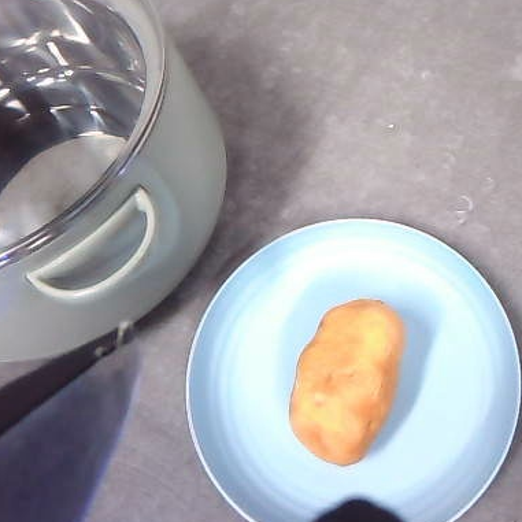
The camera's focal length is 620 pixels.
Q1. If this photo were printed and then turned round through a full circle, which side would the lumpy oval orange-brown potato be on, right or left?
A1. right

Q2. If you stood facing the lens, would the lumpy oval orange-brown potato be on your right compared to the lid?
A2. no

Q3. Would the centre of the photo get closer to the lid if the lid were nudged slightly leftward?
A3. no

